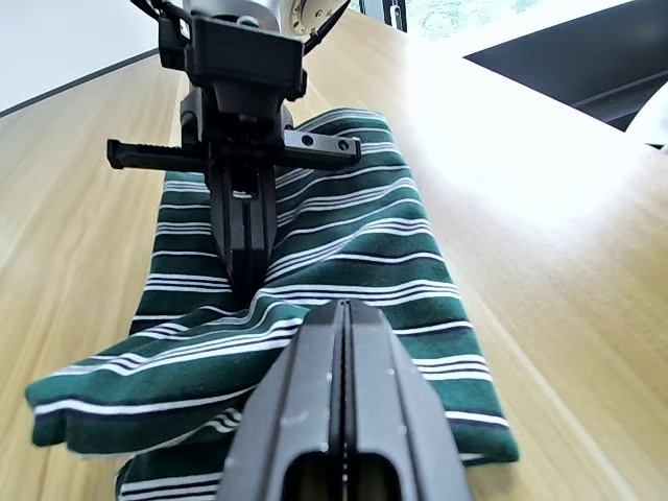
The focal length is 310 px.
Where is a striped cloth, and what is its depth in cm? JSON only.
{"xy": [161, 397], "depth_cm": 7.2}
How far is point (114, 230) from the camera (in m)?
0.237
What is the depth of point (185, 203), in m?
0.212
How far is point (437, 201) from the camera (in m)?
0.183
